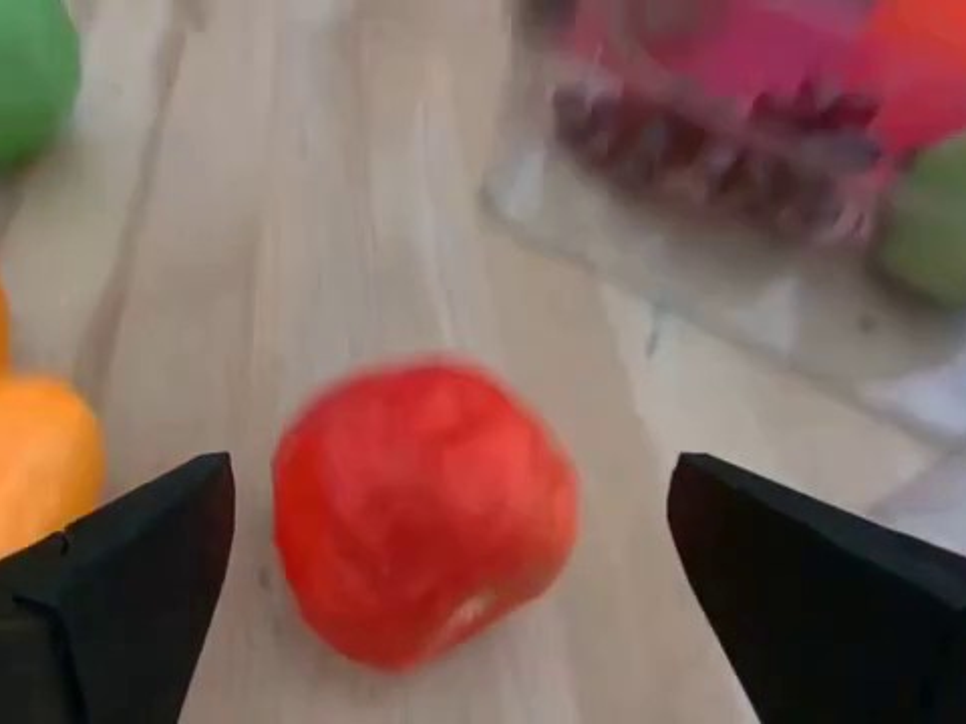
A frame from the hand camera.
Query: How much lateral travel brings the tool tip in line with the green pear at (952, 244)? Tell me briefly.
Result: From here, 22.3 cm right.
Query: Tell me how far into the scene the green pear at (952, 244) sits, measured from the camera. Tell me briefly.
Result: About 26.3 cm.
